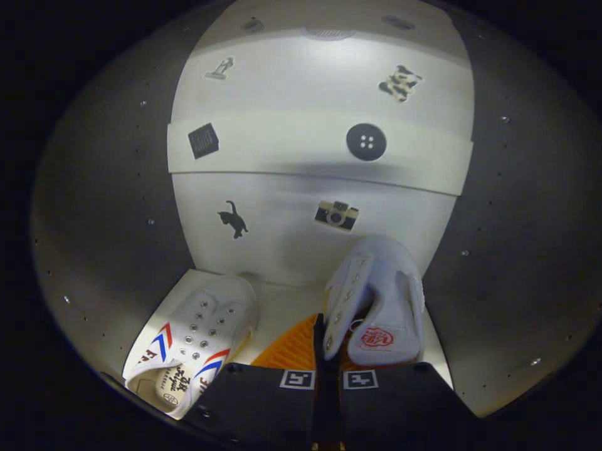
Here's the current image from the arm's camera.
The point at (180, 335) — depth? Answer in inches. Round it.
6 in

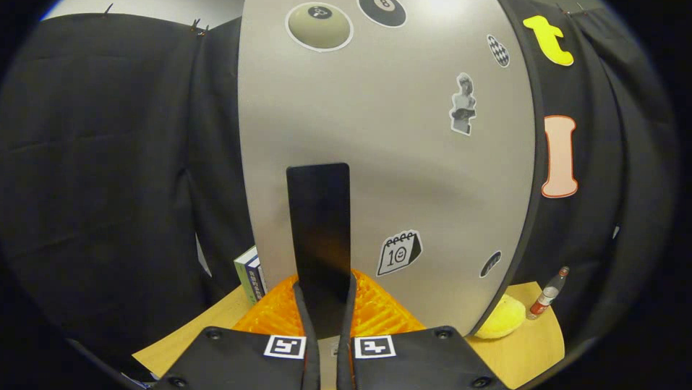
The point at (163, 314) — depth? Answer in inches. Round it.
29 in

